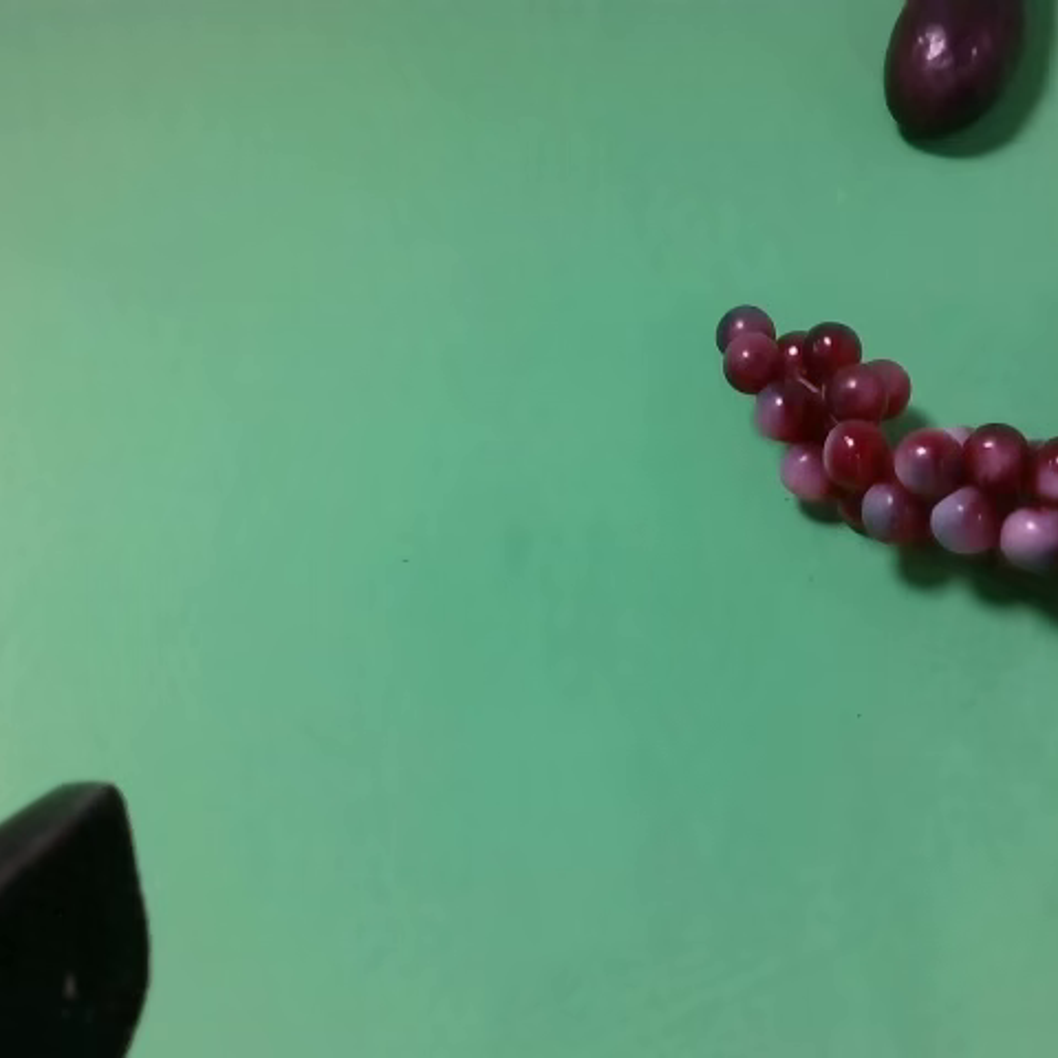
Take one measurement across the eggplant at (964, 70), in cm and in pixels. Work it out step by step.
True size ≈ 4.0 cm
Endpoints: (884, 70), (1010, 70)
Size in the image = 1010 − 884 = 126 px
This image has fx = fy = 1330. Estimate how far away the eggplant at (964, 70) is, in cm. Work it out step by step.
Distance = focal length × true size ÷ size in the image = 1330 × 4.0 ÷ 126 = 42.2 cm
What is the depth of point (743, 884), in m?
0.303
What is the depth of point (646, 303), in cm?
41.9
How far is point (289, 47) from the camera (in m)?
0.516
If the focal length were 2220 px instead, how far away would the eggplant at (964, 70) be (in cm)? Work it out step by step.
Distance = focal length × true size ÷ size in the image = 2220 × 4.0 ÷ 126 = 70.5 cm
